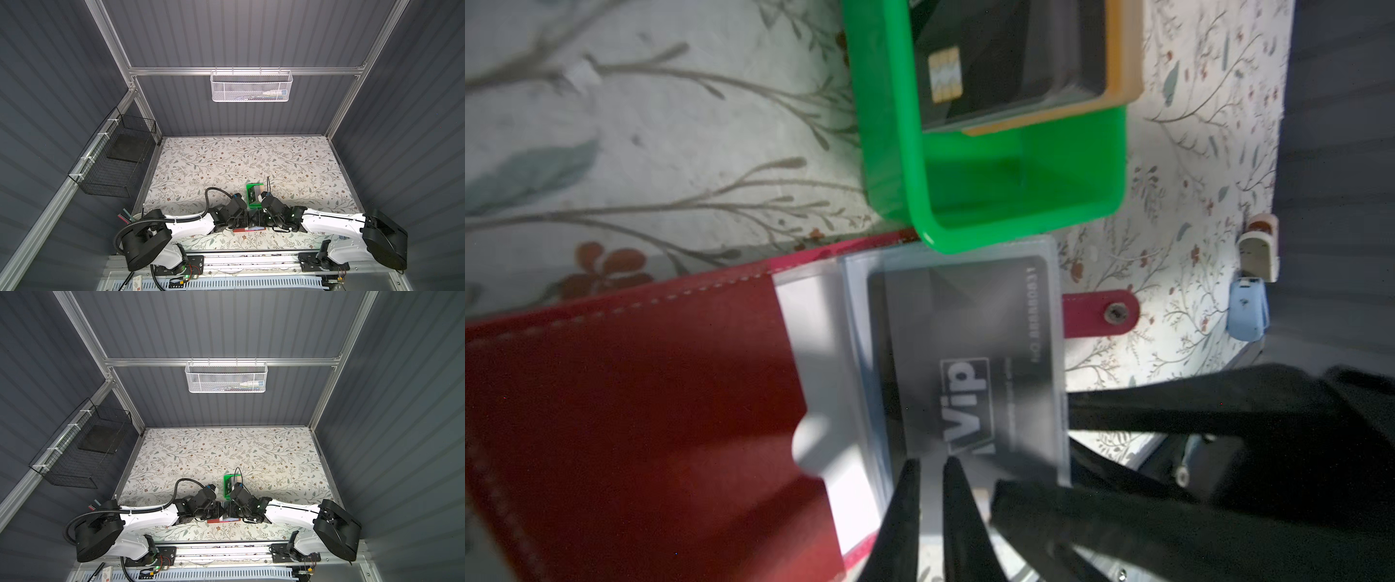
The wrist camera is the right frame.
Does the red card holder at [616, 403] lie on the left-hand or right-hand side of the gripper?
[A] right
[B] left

[B]

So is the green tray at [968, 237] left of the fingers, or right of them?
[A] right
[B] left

[A]

